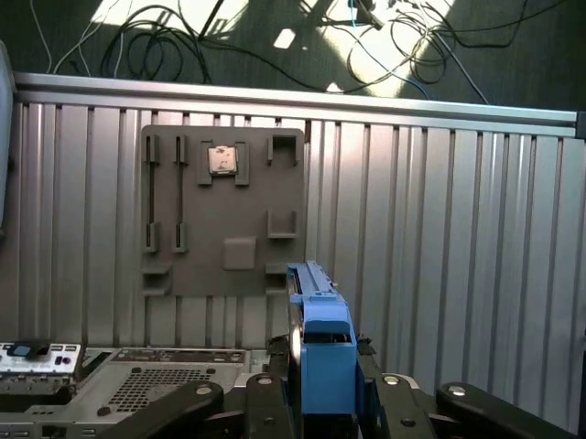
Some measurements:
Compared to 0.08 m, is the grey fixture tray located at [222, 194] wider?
yes
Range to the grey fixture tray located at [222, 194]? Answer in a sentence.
The z-distance from the camera to the grey fixture tray located at [222, 194] is 46.3 cm.
